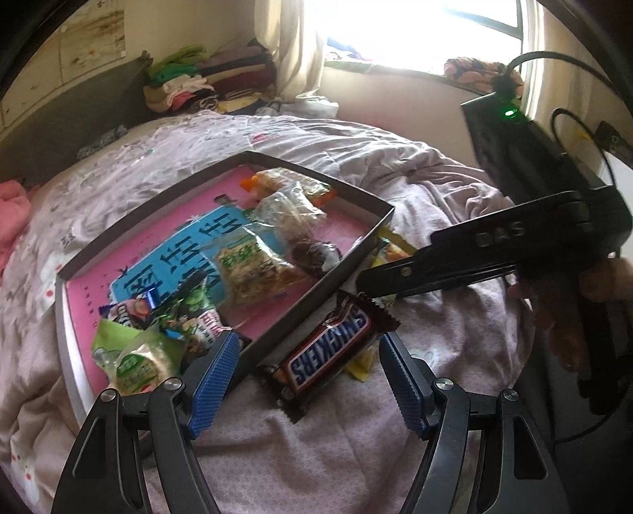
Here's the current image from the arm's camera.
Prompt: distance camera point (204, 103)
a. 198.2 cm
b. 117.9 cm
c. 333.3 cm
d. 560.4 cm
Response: b. 117.9 cm

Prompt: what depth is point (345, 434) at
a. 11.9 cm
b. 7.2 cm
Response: a. 11.9 cm

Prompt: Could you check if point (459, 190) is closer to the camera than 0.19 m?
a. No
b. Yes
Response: a. No

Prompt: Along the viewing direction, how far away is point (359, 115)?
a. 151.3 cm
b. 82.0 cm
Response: a. 151.3 cm

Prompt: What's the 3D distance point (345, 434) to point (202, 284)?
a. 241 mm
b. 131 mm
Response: b. 131 mm

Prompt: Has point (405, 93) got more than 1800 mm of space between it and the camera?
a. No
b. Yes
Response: a. No

